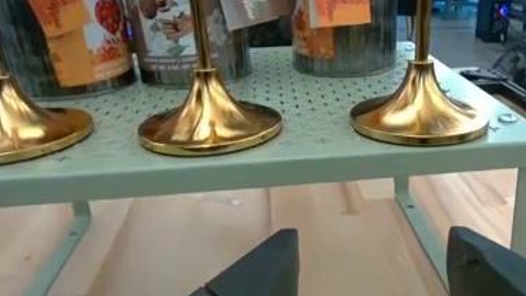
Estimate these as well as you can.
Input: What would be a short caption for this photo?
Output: Gold stands and metal tins on a green shelf
Input: how far is the gold bases at [211, 123] off the gripper centerline, left or right? A rough figure will do.
Output: Left 64 millimetres.
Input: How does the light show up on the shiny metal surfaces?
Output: It makes bright highlights and reflections on the polished gold metal.
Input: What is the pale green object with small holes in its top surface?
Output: It is a metal shelf or stand with a perforated top.
